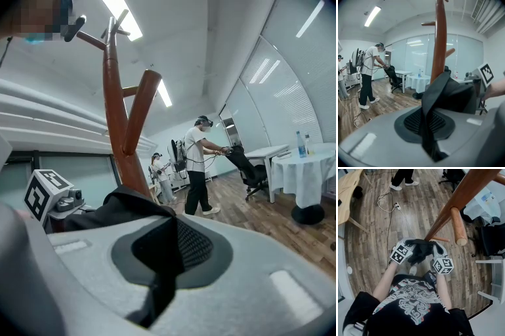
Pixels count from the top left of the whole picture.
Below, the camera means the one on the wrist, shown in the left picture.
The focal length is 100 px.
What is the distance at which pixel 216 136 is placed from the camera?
141.14 inches

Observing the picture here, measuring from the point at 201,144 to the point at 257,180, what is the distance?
3.568ft

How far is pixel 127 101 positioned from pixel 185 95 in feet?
7.15

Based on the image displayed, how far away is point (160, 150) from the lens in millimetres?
4103

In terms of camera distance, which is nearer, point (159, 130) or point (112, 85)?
point (112, 85)

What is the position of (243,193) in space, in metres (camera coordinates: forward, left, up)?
(1.747, -1.594, -0.563)

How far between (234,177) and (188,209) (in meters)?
2.41

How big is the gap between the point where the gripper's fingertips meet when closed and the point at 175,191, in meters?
4.02

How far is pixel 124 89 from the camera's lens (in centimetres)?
14.6

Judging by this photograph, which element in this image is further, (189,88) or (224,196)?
(189,88)

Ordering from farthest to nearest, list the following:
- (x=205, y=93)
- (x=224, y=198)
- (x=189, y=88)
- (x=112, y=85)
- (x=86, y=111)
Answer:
1. (x=205, y=93)
2. (x=189, y=88)
3. (x=224, y=198)
4. (x=86, y=111)
5. (x=112, y=85)

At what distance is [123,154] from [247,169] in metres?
1.79

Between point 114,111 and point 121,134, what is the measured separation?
4.0 cm

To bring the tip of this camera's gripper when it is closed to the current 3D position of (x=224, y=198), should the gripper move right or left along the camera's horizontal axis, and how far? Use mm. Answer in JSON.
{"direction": "right", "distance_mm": 1249}

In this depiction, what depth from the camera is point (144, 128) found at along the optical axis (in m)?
4.17

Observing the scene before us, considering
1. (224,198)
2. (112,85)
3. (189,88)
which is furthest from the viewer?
(189,88)

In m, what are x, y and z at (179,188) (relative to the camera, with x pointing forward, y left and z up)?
(4.126, -0.481, -0.848)

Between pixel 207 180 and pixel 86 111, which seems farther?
pixel 207 180

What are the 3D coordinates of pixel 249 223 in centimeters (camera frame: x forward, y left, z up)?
(99.2, -106.4, -74.2)

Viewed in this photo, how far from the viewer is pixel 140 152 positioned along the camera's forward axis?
3.57 meters

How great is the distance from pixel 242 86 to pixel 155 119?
3.40 meters

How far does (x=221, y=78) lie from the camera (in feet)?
6.56

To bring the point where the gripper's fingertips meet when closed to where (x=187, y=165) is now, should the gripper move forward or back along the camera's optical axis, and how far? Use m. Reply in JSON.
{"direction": "forward", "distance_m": 1.398}

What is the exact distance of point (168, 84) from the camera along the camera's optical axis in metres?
2.52

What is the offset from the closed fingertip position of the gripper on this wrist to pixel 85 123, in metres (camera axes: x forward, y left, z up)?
(1.106, 1.279, 0.719)

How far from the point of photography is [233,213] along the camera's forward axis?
1.34m

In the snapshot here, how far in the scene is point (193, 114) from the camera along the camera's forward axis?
3717mm
